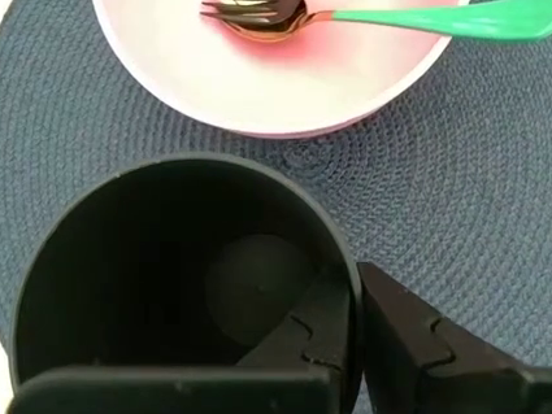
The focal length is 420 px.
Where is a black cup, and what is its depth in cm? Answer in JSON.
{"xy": [185, 255], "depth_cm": 14.4}
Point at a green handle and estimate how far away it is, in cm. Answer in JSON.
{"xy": [522, 17], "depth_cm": 13.0}
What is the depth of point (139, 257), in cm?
12.4
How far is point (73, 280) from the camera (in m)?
0.105
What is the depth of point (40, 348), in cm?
9.6
